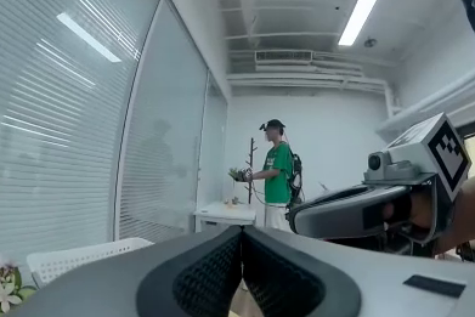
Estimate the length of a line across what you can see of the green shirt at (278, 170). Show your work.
Actual size ~ 59.2 cm
Edge pixels: (278, 146), (278, 203)
Apparent size = 203 - 146 = 57 px
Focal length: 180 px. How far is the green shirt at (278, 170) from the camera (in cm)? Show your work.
Depth = focal length * actual size / apparent size = 180 * 59.2 / 57 = 186.9 cm
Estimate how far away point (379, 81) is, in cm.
258.6
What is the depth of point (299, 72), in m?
2.716
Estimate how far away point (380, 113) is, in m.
2.901
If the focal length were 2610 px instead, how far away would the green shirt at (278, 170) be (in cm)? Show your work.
Depth = focal length * actual size / apparent size = 2610 * 59.2 / 57 = 2710.7 cm
